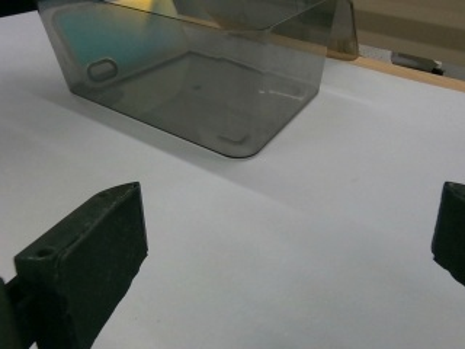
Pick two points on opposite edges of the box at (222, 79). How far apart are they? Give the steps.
Actual span ~ 24.9 cm
Edges: (66, 79), (320, 79)
Span in pixels = 320 - 66 = 254 px
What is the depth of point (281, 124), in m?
0.278
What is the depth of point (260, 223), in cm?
20.3
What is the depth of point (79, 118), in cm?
28.6
